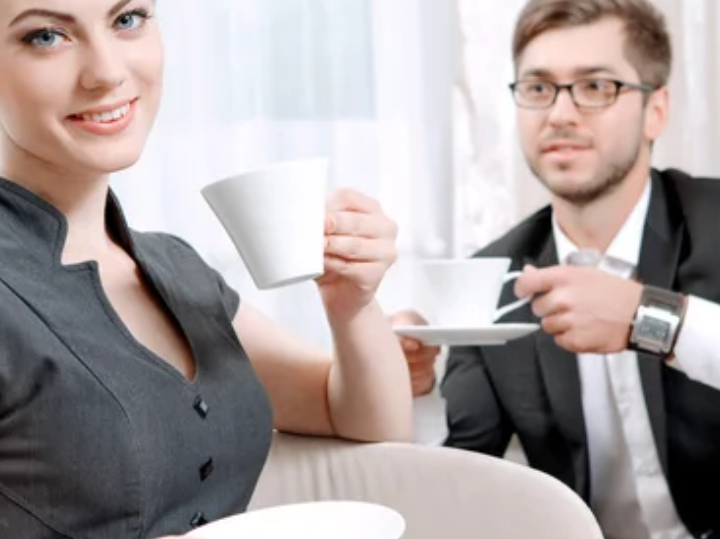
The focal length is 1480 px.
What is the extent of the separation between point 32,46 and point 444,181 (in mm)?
1620

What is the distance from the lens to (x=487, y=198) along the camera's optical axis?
112 inches

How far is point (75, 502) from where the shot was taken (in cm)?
130

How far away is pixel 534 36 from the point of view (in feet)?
7.77

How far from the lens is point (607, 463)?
7.23 ft

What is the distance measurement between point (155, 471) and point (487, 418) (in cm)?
94

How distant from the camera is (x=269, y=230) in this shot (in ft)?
4.59

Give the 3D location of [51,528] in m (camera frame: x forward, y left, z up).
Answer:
(1.29, 0.27, -0.23)

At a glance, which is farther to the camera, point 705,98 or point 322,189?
point 705,98

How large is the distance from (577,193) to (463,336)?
0.56 metres

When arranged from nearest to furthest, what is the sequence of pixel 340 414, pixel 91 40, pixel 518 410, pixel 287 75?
1. pixel 91 40
2. pixel 340 414
3. pixel 518 410
4. pixel 287 75

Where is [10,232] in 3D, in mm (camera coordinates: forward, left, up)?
(1374, 326, 35)

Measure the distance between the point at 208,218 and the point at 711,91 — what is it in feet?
3.69

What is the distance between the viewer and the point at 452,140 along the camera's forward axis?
2873mm

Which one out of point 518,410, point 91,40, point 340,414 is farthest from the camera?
point 518,410

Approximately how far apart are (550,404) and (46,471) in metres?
1.05

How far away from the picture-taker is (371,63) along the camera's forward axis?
9.12 feet

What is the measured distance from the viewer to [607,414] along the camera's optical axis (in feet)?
7.32

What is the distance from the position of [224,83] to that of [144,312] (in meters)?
1.14

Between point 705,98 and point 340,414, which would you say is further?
point 705,98

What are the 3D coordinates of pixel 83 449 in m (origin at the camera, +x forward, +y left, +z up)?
(1.29, 0.24, -0.16)

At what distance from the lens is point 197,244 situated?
255cm

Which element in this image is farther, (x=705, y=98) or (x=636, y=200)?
(x=705, y=98)
